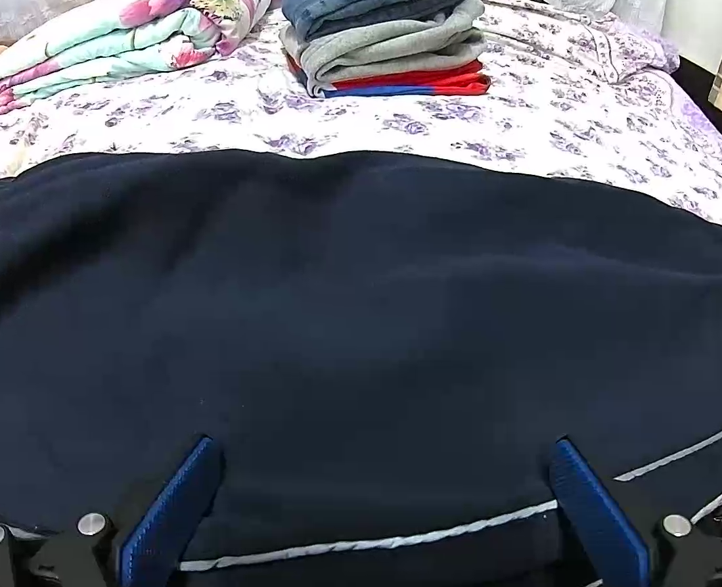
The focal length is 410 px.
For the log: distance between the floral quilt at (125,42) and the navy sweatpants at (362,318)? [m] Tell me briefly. They're about 0.52 m apart.
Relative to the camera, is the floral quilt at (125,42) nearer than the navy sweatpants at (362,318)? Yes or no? no
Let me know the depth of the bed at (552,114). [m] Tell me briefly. It's about 0.41 m away.
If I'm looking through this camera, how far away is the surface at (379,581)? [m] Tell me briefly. Roughly 0.08 m.
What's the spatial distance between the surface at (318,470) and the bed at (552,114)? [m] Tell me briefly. That's roughly 0.47 m.
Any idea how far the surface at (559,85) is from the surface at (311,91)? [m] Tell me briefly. Close to 0.41 m.
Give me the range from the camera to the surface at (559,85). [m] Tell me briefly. 0.53 m, roughly.
